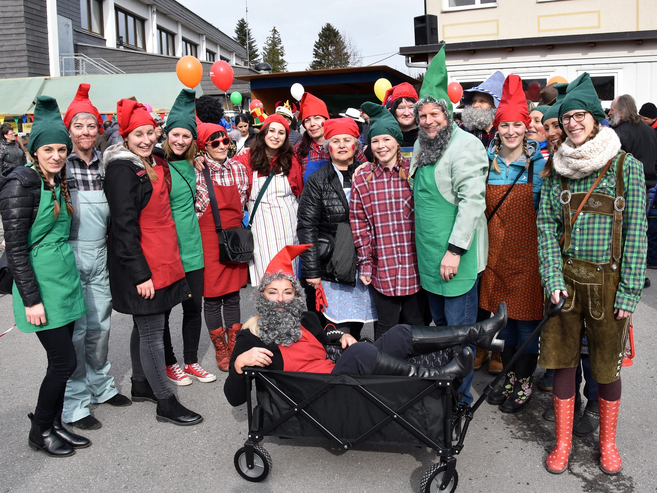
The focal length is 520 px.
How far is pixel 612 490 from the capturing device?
2.59 metres

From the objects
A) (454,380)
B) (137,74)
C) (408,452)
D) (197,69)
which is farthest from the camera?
(137,74)

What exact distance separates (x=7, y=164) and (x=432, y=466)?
991 cm

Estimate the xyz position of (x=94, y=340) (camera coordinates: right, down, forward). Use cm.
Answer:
(-153, 62, 340)

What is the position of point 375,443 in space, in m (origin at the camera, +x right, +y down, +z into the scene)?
(0.24, 1.00, 2.64)

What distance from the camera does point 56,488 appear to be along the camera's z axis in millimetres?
2770

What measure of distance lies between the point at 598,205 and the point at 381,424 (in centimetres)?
154

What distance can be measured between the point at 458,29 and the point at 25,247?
12.1 m

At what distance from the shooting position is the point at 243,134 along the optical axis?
28.3ft

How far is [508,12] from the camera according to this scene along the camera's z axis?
12.4m

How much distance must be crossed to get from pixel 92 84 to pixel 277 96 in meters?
5.17

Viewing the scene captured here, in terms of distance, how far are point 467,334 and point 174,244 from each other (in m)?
1.92

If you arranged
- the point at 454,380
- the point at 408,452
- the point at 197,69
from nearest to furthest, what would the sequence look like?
the point at 454,380, the point at 408,452, the point at 197,69

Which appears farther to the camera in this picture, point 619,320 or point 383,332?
point 383,332

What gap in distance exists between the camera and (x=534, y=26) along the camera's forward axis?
1243cm

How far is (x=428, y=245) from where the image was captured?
3150 millimetres

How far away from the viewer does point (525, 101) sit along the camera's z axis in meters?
3.22

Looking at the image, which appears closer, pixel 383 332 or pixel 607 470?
pixel 607 470

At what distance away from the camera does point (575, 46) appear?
1172 centimetres

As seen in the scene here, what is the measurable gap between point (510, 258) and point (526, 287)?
20 centimetres

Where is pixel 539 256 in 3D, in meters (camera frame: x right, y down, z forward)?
(1.15, 0.06, 2.83)

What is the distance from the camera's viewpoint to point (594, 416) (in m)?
3.12

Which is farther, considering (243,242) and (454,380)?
(243,242)
